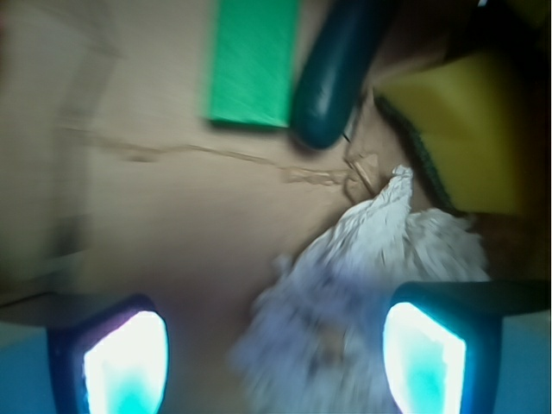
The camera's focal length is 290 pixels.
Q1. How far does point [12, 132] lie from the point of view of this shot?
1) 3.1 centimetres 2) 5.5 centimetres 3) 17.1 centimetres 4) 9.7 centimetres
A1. 4

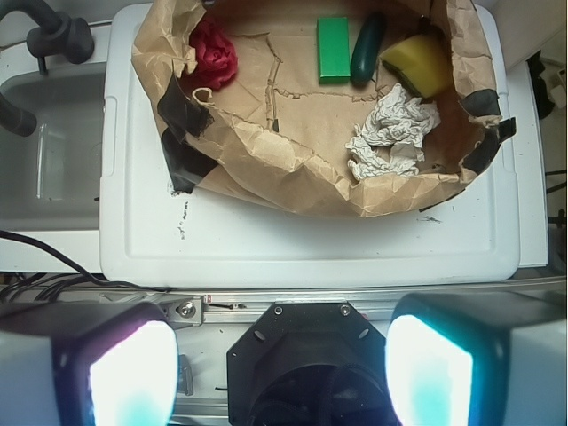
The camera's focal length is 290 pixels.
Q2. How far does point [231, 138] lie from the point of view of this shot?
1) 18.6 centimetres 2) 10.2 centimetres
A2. 1

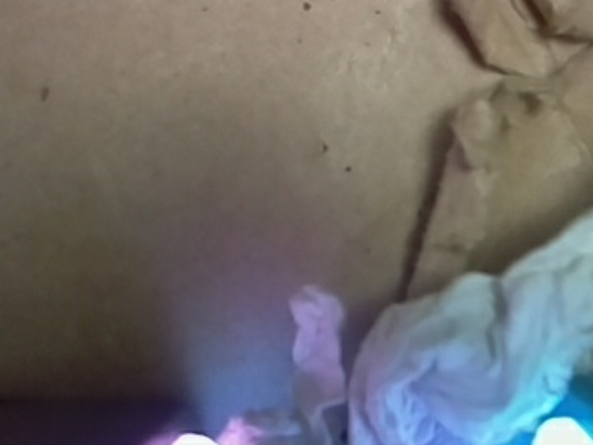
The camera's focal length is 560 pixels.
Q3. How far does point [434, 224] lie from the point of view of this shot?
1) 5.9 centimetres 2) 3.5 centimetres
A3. 1

